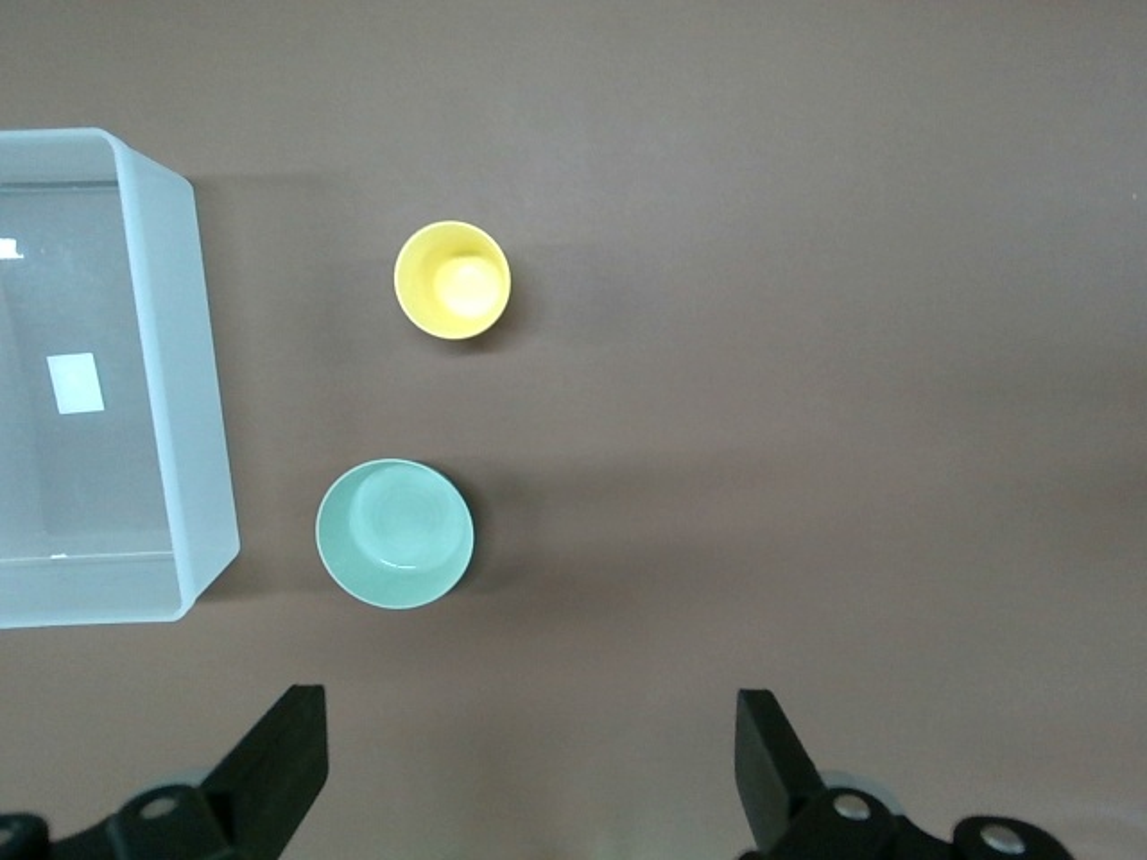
[request] To get to the mint-green bowl @ 391,524, what vertical direction in the photo does the yellow cup need to move in?
a) down b) up
[reply] a
[request] Does the mint-green bowl @ 391,524 measure less than 200 mm in width?
a) No b) Yes
[reply] b
[request] In which horizontal direction must the mint-green bowl @ 391,524 be translated to be centred in the frame?
a) right b) left
[reply] a
